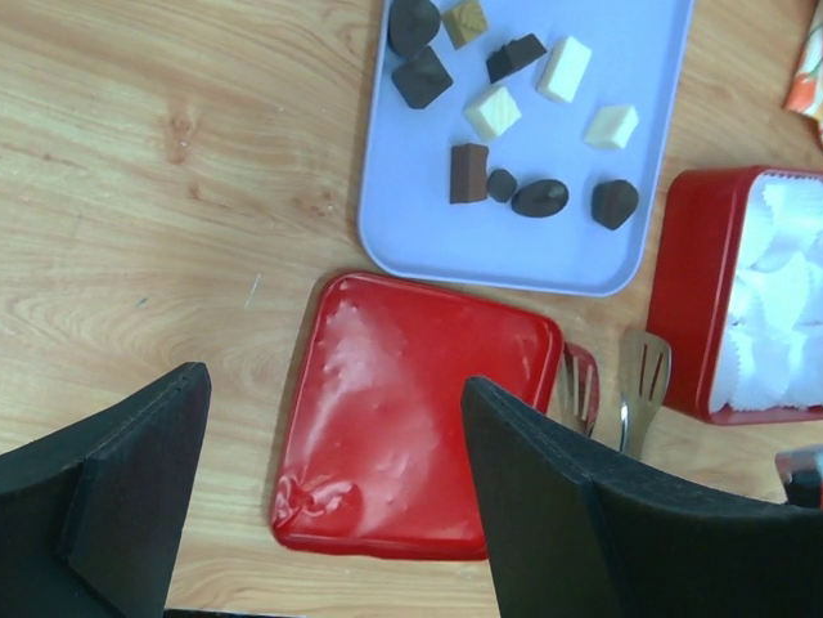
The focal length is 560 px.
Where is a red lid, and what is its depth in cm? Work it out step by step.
Position in the image: (373, 495)
Opposite edges: (382, 557), (449, 291)
Size in the image = sqrt((449 - 382)^2 + (557 - 291)^2) = 274 px
Actual size: about 19.2 cm
Distance from the camera = focal length * actual size / size in the image = 560 * 19.2 / 274 = 39.2 cm
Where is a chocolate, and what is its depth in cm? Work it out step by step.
Position in the image: (616, 198)
Opposite edges: (599, 223), (627, 181)
Size in the image = sqrt((627 - 599)^2 + (223 - 181)^2) = 50 px
Actual size: about 3.3 cm
Distance from the camera = focal length * actual size / size in the image = 560 * 3.3 / 50 = 37.0 cm
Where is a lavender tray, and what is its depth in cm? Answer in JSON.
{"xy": [430, 238], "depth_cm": 36.1}
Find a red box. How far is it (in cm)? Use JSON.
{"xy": [706, 196], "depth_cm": 38.9}
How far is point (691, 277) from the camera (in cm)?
39.9
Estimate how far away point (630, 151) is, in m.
0.396
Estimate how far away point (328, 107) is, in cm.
32.9
